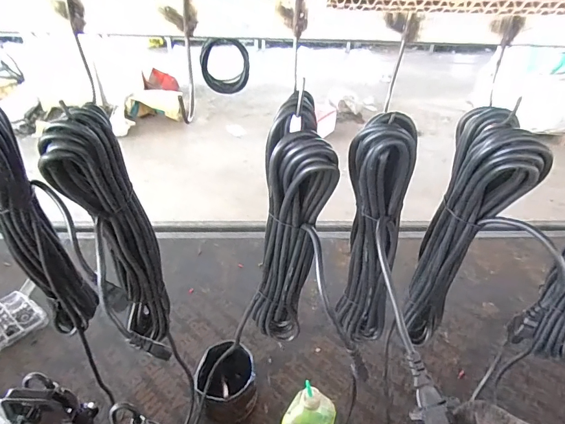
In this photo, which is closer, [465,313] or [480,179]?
[480,179]

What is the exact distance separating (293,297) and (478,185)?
0.862ft

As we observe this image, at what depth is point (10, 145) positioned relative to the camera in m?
0.38

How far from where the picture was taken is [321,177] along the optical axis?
15.08 inches

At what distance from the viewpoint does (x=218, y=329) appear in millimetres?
1009

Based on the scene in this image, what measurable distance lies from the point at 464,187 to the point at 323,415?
1.502 ft

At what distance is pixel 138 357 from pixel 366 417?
535 mm

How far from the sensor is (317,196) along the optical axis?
39.7 centimetres

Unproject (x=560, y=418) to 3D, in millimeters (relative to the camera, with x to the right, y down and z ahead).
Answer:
(597, 444, 833)

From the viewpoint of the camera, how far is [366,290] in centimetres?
50.4

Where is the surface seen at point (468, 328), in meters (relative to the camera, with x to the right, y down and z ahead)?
(0.477, 0.298, 0.994)

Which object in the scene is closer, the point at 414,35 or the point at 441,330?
the point at 414,35

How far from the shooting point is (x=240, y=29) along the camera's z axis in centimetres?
36.0

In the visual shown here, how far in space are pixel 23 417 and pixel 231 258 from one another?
726 mm

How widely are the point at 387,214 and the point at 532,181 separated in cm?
13.6

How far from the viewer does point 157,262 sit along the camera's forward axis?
19.89 inches

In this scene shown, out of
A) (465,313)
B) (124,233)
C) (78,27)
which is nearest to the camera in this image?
(78,27)

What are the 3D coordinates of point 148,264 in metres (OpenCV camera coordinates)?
(-0.169, 0.066, 0.490)

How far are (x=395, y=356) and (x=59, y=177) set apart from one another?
32.81 inches

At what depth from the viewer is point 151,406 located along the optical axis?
81.2cm

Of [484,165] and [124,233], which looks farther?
[124,233]

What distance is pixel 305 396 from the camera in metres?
0.62

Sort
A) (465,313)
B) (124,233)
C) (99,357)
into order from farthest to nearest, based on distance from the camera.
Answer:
1. (465,313)
2. (99,357)
3. (124,233)
